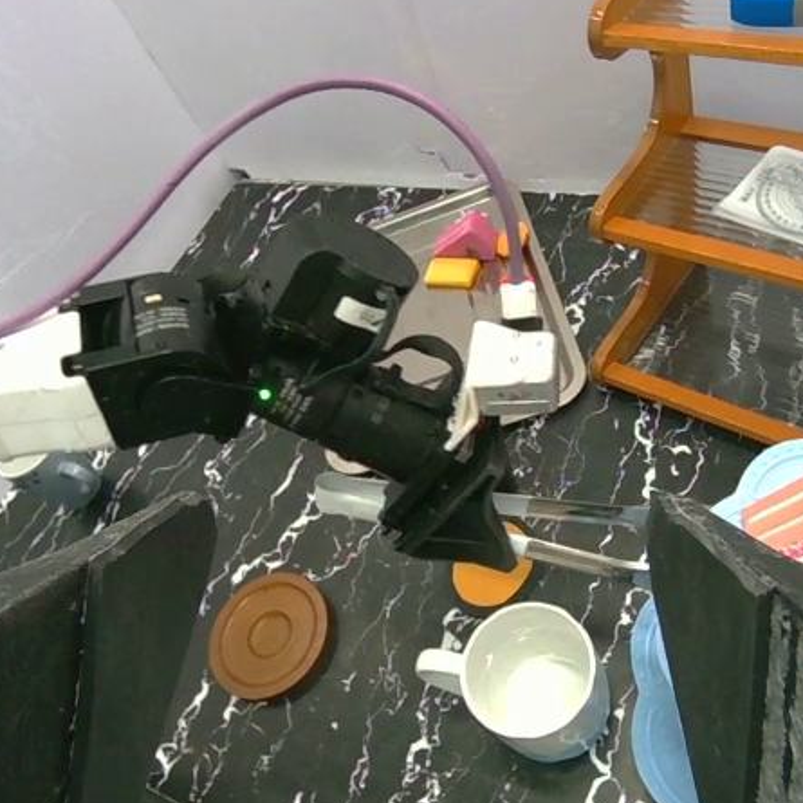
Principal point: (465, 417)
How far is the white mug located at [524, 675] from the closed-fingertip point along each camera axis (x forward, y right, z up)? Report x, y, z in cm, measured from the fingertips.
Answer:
(39.3, 4.9, -16.1)
